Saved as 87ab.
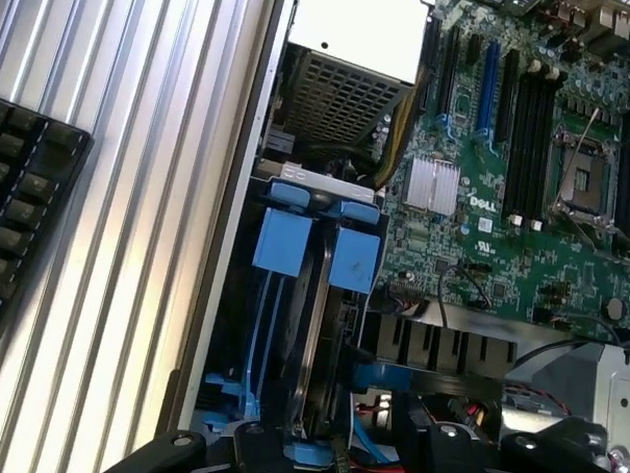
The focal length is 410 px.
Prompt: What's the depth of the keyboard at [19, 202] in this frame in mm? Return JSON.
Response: {"estimate_mm": 260}

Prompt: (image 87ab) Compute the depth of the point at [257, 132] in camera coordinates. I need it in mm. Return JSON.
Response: {"estimate_mm": 164}

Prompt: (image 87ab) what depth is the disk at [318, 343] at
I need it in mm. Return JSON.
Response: {"estimate_mm": 181}

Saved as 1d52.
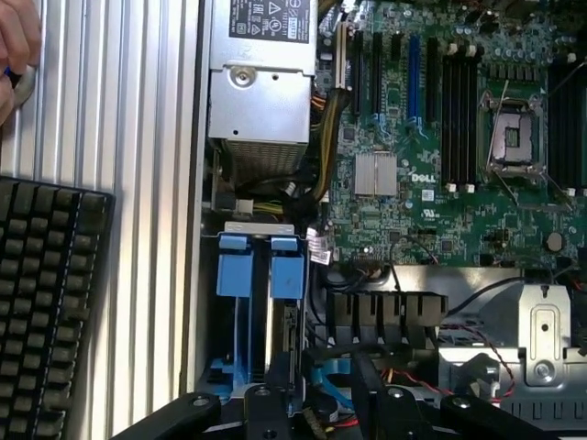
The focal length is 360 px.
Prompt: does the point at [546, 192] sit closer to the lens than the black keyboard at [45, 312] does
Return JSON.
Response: {"estimate": false}

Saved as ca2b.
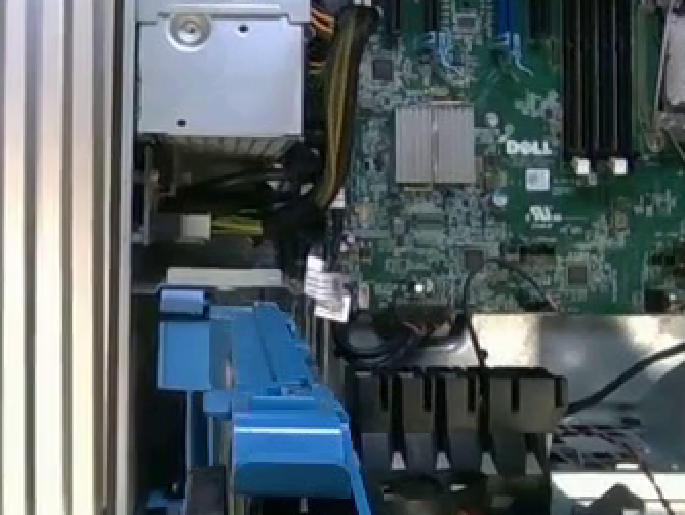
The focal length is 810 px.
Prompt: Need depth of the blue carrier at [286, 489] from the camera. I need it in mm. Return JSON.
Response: {"estimate_mm": 111}

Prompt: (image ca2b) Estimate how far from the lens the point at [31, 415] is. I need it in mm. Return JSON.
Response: {"estimate_mm": 457}

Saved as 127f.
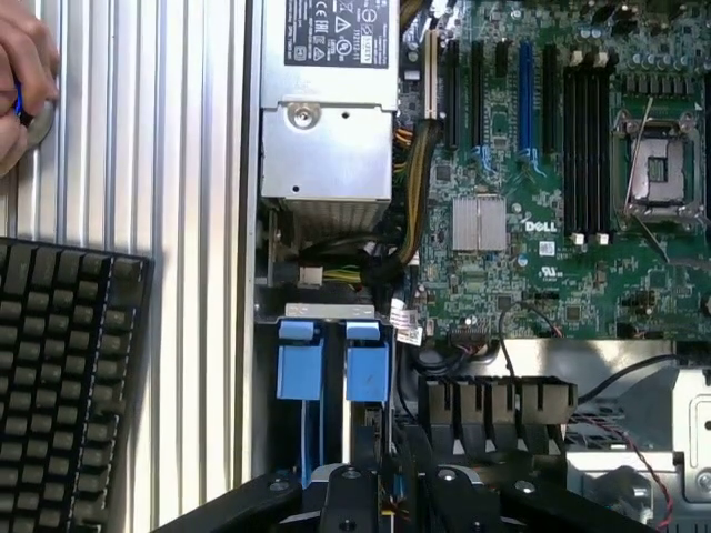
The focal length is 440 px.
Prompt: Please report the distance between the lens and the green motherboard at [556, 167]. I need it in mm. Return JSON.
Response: {"estimate_mm": 358}

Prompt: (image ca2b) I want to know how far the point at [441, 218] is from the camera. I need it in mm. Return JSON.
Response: {"estimate_mm": 458}

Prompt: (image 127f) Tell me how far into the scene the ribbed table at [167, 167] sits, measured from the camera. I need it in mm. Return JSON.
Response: {"estimate_mm": 371}

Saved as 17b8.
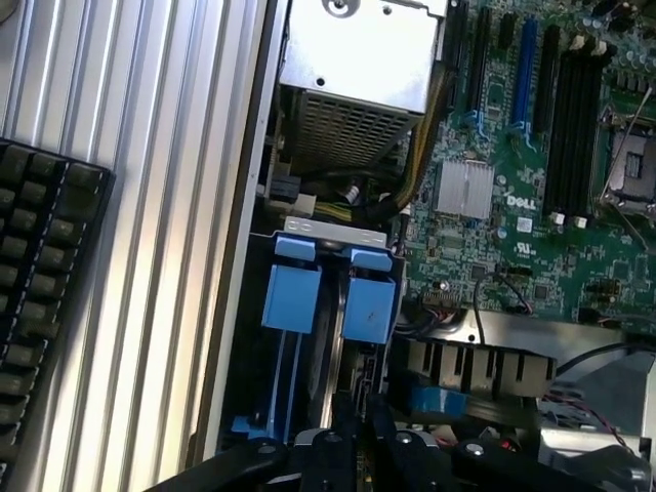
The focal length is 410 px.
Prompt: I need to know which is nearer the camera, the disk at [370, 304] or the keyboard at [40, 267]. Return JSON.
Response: {"estimate": "disk"}

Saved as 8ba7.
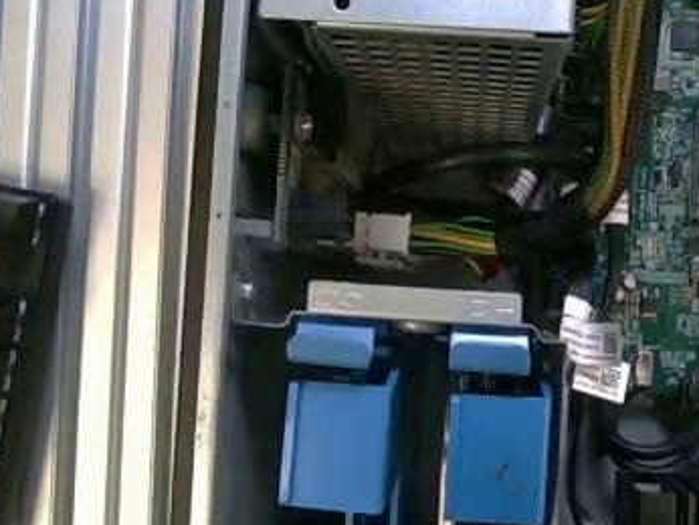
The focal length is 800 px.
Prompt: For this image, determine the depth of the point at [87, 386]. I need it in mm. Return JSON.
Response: {"estimate_mm": 340}

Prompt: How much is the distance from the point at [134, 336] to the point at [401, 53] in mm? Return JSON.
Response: {"estimate_mm": 208}

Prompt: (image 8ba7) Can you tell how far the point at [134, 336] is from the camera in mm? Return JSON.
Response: {"estimate_mm": 338}

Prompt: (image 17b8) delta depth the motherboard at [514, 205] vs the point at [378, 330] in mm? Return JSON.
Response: {"estimate_mm": 157}

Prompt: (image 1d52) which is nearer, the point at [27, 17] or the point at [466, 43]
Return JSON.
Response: {"estimate": "point at [27, 17]"}

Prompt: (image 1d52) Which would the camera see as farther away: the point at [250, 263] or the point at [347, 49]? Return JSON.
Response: {"estimate": "point at [347, 49]"}

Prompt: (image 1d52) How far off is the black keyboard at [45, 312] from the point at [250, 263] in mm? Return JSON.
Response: {"estimate_mm": 239}

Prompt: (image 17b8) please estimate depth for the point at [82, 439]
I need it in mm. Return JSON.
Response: {"estimate_mm": 303}

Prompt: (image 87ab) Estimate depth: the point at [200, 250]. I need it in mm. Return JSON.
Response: {"estimate_mm": 321}

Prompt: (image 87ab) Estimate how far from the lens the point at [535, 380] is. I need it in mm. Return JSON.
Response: {"estimate_mm": 318}

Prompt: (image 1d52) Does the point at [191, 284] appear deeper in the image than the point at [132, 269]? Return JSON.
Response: {"estimate": false}

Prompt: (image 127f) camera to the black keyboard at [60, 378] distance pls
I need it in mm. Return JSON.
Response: {"estimate_mm": 327}

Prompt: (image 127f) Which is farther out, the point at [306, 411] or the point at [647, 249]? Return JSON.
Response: {"estimate": "point at [647, 249]"}

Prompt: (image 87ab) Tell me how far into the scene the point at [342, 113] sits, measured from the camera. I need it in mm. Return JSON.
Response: {"estimate_mm": 230}

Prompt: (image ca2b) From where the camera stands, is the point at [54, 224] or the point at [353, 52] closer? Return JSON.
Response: {"estimate": "point at [353, 52]"}

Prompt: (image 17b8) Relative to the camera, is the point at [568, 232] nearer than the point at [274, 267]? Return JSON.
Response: {"estimate": false}

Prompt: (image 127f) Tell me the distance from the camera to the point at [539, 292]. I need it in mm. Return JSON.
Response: {"estimate_mm": 353}

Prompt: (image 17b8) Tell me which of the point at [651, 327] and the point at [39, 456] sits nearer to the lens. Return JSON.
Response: {"estimate": "point at [39, 456]"}

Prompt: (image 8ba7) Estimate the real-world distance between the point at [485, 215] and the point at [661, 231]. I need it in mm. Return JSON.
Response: {"estimate_mm": 70}

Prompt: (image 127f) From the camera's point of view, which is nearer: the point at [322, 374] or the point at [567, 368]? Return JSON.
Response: {"estimate": "point at [322, 374]"}

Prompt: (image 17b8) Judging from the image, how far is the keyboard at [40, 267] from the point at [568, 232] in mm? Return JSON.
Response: {"estimate_mm": 400}

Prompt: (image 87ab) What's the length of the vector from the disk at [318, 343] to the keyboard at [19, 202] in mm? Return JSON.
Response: {"estimate_mm": 220}

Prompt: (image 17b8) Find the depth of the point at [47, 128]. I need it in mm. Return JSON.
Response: {"estimate_mm": 300}

